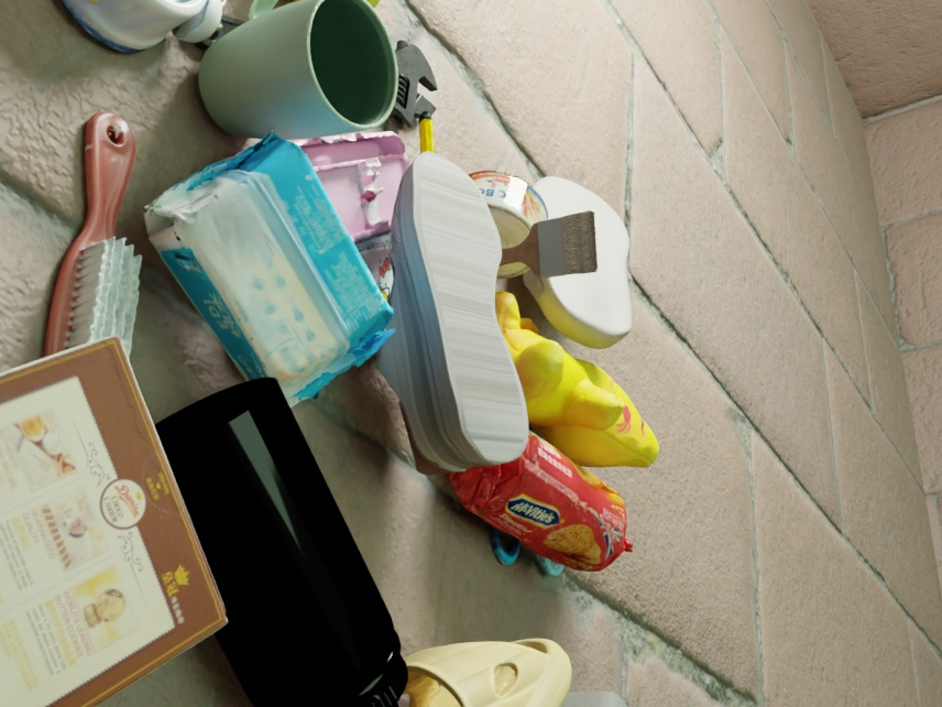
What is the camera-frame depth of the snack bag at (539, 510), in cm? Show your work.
Edges: (470, 467), (613, 561)
Physical size across the view: about 13.1 cm
Size in the image = sqrt((613 - 470)^2 + (561 - 467)^2) = 171 px
Focal length: about 1010 px
Depth = focal length * physical size / size in the image = 1010 * 13.1 / 171 = 77.4 cm
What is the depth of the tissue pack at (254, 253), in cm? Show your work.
Edges: (208, 165), (341, 373)
Physical size across the view: about 14.0 cm
Size in the image = sqrt((341 - 208)^2 + (373 - 165)^2) = 247 px
Depth = focal length * physical size / size in the image = 1010 * 14.0 / 247 = 57.2 cm
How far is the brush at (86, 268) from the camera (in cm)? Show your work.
Edges: (109, 112), (69, 348)
Physical size across the view: about 12.5 cm
Size in the image = sqrt((109 - 69)^2 + (348 - 112)^2) = 239 px
Depth = focal length * physical size / size in the image = 1010 * 12.5 / 239 = 52.8 cm
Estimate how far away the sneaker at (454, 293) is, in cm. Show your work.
Edges: (418, 156), (464, 470)
Physical size across the view: about 21.9 cm
Size in the image = sqrt((464 - 418)^2 + (470 - 156)^2) = 317 px
Depth = focal length * physical size / size in the image = 1010 * 21.9 / 317 = 69.8 cm
